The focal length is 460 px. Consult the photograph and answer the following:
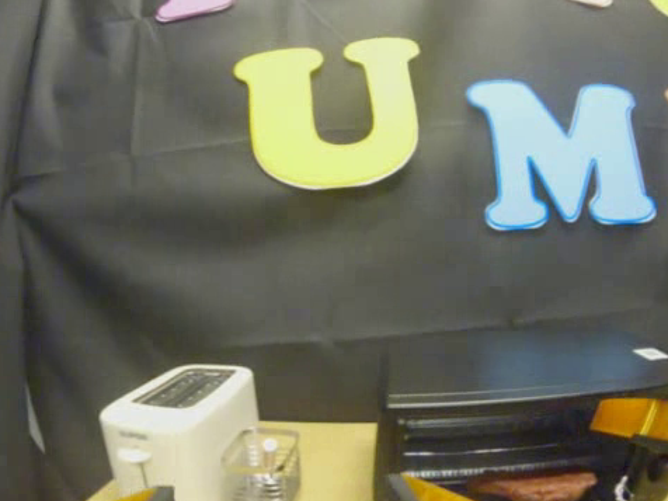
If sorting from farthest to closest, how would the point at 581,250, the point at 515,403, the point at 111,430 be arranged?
the point at 581,250, the point at 111,430, the point at 515,403

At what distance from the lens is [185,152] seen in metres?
0.815

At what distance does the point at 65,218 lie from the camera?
31.04 inches

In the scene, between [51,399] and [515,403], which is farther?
[51,399]

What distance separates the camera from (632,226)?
73.7cm

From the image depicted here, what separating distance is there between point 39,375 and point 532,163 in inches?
44.89

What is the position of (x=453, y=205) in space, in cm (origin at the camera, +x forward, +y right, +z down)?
(78.5, 21.7, -9.3)

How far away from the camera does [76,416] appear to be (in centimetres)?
82.5

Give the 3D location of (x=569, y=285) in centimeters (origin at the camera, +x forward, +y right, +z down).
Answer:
(75.3, 43.9, 6.4)

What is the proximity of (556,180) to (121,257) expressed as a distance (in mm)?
848

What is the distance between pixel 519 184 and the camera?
77.3cm

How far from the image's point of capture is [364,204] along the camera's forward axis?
0.799m

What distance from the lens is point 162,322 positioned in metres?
0.807

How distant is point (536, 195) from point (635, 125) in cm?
32.0

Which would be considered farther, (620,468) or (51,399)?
(51,399)

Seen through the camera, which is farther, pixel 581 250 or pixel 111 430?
pixel 581 250

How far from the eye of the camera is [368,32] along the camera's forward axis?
821mm

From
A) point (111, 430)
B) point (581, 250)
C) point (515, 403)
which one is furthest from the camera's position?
point (581, 250)

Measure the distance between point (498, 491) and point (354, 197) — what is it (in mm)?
583

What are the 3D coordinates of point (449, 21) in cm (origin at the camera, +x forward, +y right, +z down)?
(80.6, 25.7, -54.0)

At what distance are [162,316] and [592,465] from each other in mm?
773

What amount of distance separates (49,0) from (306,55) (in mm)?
728

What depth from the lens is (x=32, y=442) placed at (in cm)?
70.1
